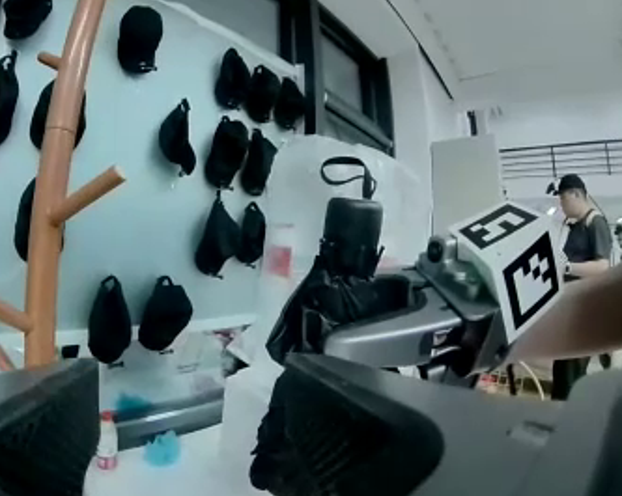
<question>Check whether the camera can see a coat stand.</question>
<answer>Yep</answer>
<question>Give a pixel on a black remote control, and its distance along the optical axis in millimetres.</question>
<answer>Black remote control not found</answer>
